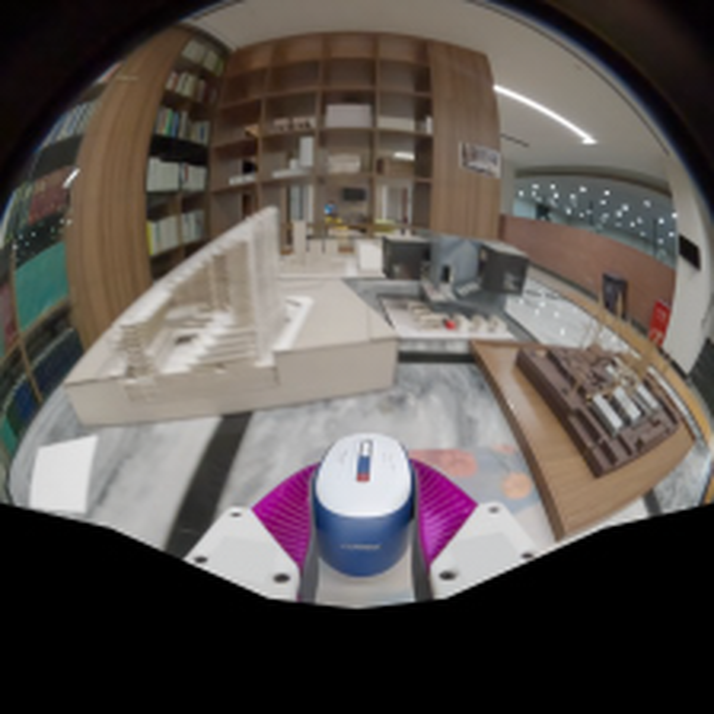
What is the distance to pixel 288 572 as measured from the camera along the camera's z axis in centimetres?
6.4

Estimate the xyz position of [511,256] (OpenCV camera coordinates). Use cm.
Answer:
(31.4, -20.4, 48.0)

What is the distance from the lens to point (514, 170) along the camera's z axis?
511.2 cm

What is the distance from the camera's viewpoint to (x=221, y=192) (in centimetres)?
234.2

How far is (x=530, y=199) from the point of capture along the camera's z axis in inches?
211.50

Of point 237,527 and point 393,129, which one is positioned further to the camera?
point 393,129

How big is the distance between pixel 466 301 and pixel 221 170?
118.99 inches

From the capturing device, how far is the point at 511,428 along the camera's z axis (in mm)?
335

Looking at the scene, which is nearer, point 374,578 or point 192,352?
point 374,578

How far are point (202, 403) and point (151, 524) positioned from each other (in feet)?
0.613

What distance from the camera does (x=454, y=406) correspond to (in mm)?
384

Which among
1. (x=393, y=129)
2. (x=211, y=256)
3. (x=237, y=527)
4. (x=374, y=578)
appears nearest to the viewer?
(x=237, y=527)

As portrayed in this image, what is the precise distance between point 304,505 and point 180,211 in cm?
259.0

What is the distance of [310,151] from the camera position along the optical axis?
2009 mm

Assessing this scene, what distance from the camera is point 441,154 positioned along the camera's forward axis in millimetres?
2031

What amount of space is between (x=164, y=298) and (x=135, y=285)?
5.401 feet

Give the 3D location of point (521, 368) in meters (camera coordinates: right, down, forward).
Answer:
(0.303, 0.022, 0.454)

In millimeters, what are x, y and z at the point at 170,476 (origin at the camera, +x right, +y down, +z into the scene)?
(-218, 140, 247)

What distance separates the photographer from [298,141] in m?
2.226

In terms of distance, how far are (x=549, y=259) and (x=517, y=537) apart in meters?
6.372

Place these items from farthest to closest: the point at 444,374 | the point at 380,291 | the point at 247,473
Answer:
the point at 380,291, the point at 444,374, the point at 247,473

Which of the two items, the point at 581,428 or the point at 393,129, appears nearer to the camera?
the point at 581,428

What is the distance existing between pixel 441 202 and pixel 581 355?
232.2 centimetres
